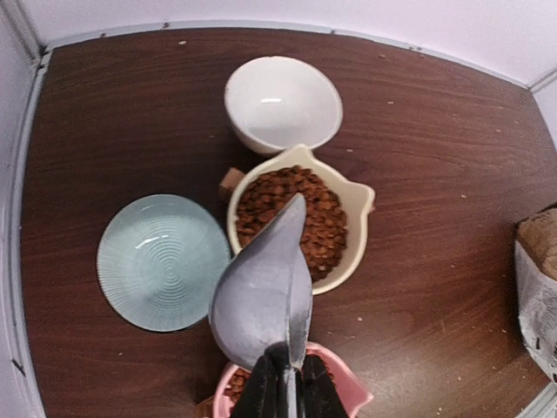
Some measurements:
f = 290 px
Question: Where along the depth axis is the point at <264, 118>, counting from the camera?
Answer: Estimated at 0.309 m.

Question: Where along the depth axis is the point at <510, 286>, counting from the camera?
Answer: Estimated at 0.378 m.

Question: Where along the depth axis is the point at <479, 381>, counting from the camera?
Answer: Estimated at 0.323 m.

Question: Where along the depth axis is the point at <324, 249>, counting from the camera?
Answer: Estimated at 0.276 m.

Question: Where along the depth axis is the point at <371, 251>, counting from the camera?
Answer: Estimated at 0.326 m.

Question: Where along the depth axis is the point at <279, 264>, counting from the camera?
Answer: Estimated at 0.105 m.

